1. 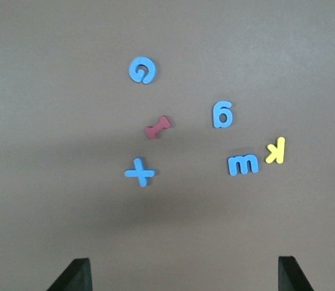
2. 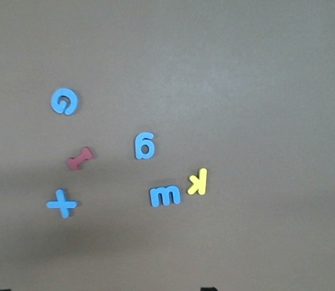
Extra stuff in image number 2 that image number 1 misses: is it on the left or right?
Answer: Right
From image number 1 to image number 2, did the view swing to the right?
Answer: Yes
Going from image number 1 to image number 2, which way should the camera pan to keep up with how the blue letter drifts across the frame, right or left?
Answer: Left
